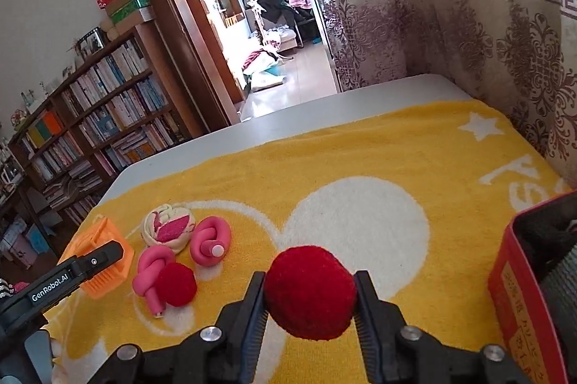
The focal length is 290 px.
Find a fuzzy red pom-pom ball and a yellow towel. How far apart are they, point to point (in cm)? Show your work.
Fuzzy red pom-pom ball: at (308, 288), depth ≈ 10.3 cm
Yellow towel: at (414, 193), depth ≈ 26.6 cm
Gap in the image plane ≈ 11.1 cm
Depth gap = 26.6 − 10.3 = 16.3 cm
Distance = √(gap in the image plane² + depth gap²) = √(11.1² + 16.3²) = 19.7 cm
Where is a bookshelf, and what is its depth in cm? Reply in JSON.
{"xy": [124, 107], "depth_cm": 139.3}
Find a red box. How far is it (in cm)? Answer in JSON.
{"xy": [525, 324], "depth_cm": 11.2}
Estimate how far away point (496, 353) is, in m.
0.06
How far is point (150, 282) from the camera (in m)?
0.24
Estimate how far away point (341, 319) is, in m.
0.10
